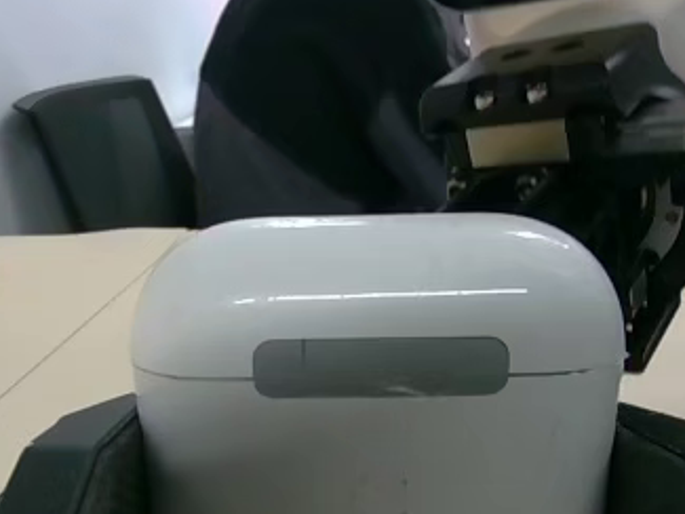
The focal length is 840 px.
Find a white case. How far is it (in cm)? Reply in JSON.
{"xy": [380, 394], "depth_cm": 8.4}
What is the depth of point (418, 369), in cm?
8.3
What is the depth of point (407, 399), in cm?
8.4
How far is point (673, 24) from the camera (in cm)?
15.6
